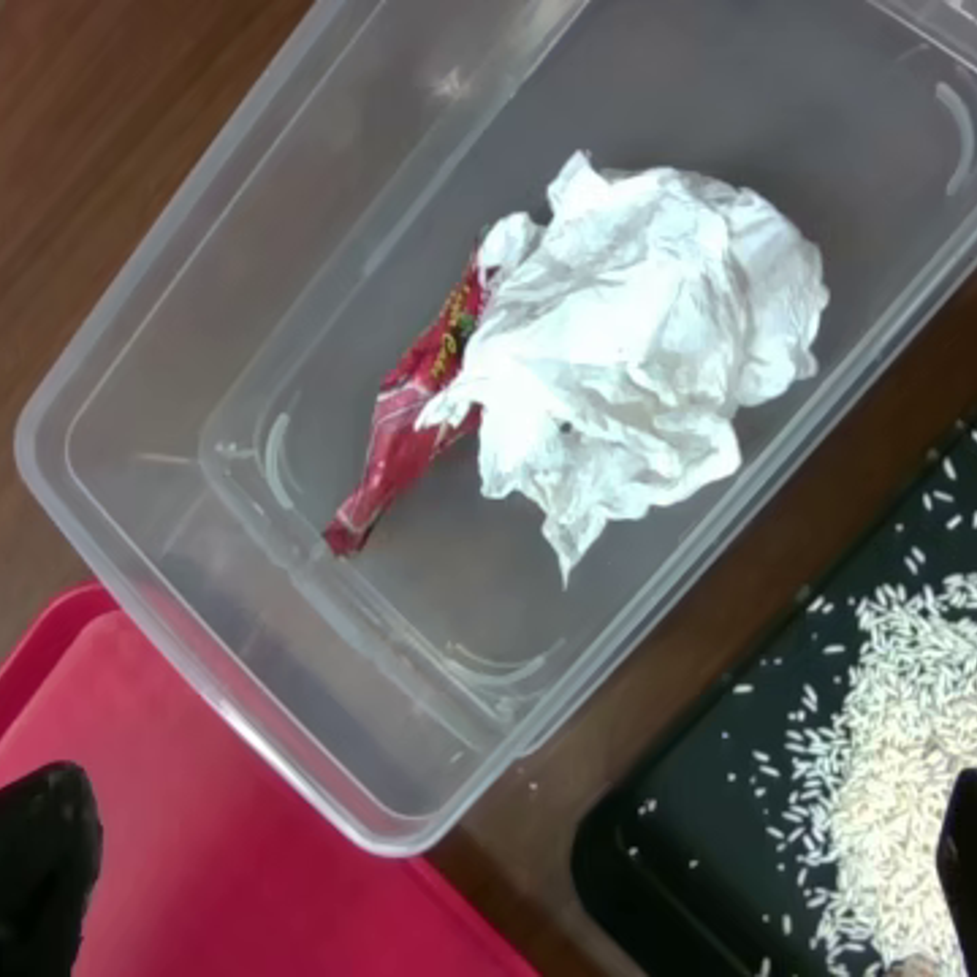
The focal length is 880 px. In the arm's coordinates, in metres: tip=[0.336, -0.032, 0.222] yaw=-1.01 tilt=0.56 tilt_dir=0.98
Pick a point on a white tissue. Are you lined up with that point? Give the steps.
White tissue: at (644, 335)
Going straight down, the gripper lands at: (679, 634)
Error right in the image ≈ -0.008 m
Error up in the image ≈ 0.102 m
Image right, in the arm's axes = (cos(yaw), sin(yaw)) = (cos(-1.01), sin(-1.01)) = (0.532, -0.847)
Image up, in the arm's axes = (-sin(yaw), cos(yaw)) = (0.847, 0.532)
Move = error right × image right + error up × image up = -0.008 × (0.532, -0.847) + 0.102 × (0.847, 0.532) = (0.082, 0.061) m
Target = tip + move = (0.336, -0.032) + (0.082, 0.061) = (0.418, 0.029) m
Length of the move = √(0.082² + 0.061²) = 0.102 m
Lined up (within 0.02 m)? 0.102 ≥ 0.02, so no
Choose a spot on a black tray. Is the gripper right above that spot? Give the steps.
Black tray: at (685, 886)
Going straight down, the gripper lands at: (679, 634)
Error right in the image ≈ 0.002 m
Error up in the image ≈ -0.089 m
Image right, in the arm's axes = (cos(yaw), sin(yaw)) = (cos(-1.01), sin(-1.01)) = (0.532, -0.847)
Image up, in the arm's axes = (-sin(yaw), cos(yaw)) = (0.847, 0.532)
Move = error right × image right + error up × image up = 0.002 × (0.532, -0.847) + (-0.089) × (0.847, 0.532) = (-0.074, -0.049) m
Target = tip + move = (0.336, -0.032) + (-0.074, -0.049) = (0.262, -0.081) m
Length of the move = √((-0.074)² + (-0.049)²) = 0.089 m
Lined up (within 0.02 m)? 0.089 ≥ 0.02, so no
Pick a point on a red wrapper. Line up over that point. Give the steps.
Red wrapper: at (408, 446)
Going straight down, the gripper lands at: (679, 634)
Error right in the image ≈ -0.098 m
Error up in the image ≈ 0.068 m
Image right, in the arm's axes = (cos(yaw), sin(yaw)) = (cos(-1.01), sin(-1.01)) = (0.532, -0.847)
Image up, in the arm's axes = (-sin(yaw), cos(yaw)) = (0.847, 0.532)
Move = error right × image right + error up × image up = -0.098 × (0.532, -0.847) + 0.068 × (0.847, 0.532) = (0.005, 0.119) m
Target = tip + move = (0.336, -0.032) + (0.005, 0.119) = (0.341, 0.087) m
Length of the move = √(0.005² + 0.119²) = 0.119 m
Lined up before moving (within 0.02 m)? 0.119 ≥ 0.02, so no
